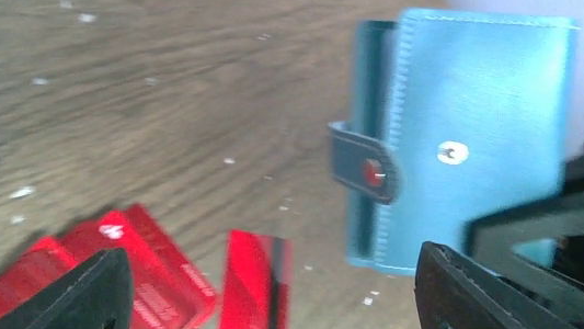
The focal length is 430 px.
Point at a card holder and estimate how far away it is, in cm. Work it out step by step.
Pixel: (450, 139)
Endpoints: (331, 136), (563, 151)
Span in pixels = √((563 − 331)² + (151 − 136)²) = 232 px
Physical span ≈ 8.8 cm
Distance from the camera = focal length × physical span ÷ span in pixels = 430 × 8.8 ÷ 232 = 16.3 cm
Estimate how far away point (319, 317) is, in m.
0.324
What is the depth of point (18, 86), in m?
0.279
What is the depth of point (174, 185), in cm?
30.6
